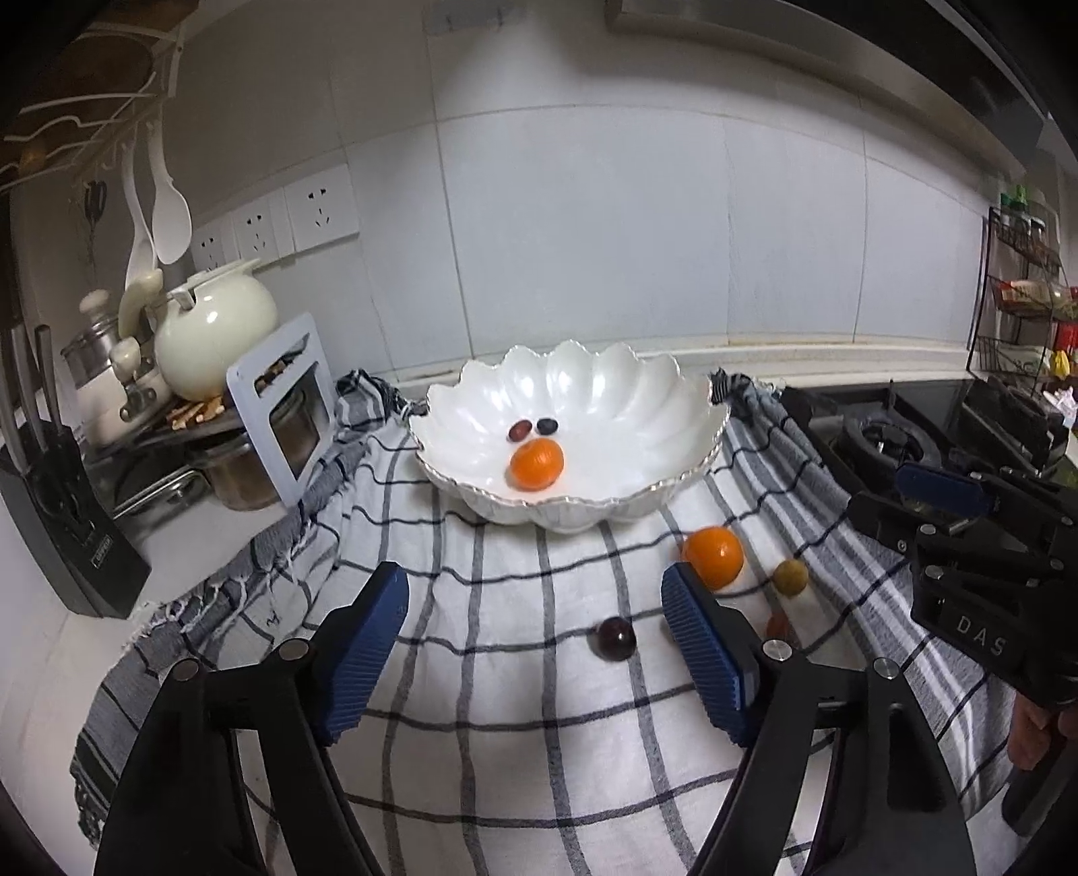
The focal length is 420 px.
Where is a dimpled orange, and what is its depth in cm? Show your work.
Position in the image: (537, 463)
Opposite edges: (510, 473), (563, 455)
Span in pixels = sqrt((563 - 510)^2 + (473 - 455)^2) = 56 px
Physical span ≈ 4.7 cm
Distance from the camera = focal length * physical span / span in pixels = 420 * 4.7 / 56 = 35.2 cm
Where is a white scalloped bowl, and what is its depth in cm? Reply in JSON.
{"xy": [641, 427], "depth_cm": 42.7}
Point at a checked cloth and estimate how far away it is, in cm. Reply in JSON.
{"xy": [503, 749], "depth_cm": 19.0}
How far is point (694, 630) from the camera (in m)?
0.087
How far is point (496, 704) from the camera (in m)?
0.214
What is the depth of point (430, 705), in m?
0.215
